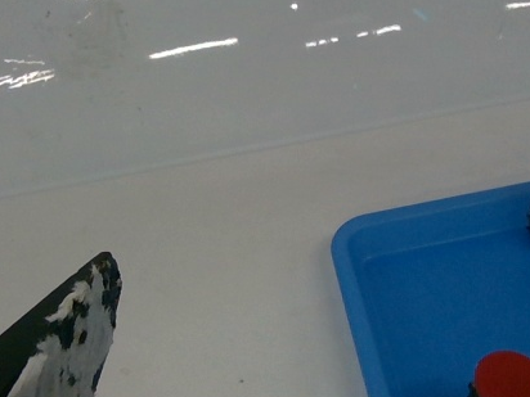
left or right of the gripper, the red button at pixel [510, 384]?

right

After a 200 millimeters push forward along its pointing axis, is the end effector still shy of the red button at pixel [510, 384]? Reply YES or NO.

NO.

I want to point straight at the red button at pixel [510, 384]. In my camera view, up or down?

down

